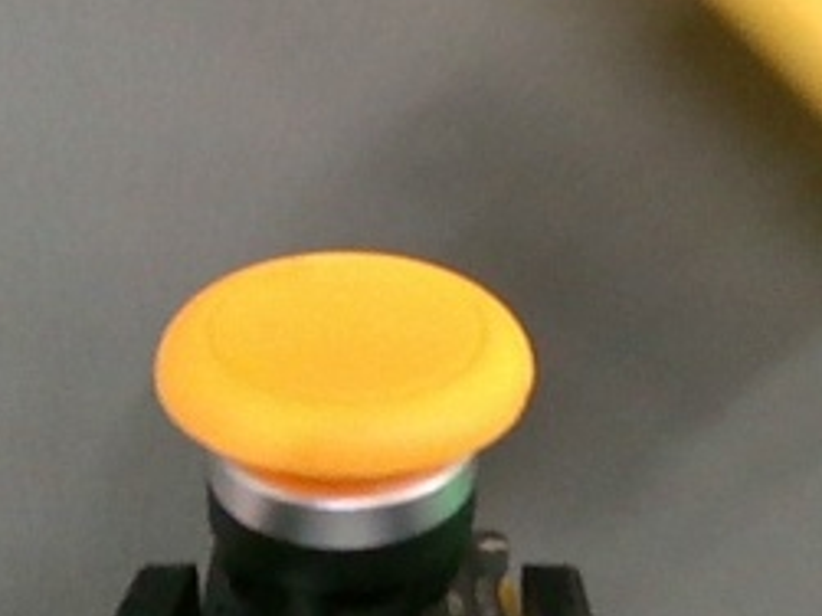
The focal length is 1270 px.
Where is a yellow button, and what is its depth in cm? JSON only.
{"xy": [329, 368], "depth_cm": 12.1}
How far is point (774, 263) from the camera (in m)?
0.21
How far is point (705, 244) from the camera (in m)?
0.21
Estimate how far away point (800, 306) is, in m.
0.21
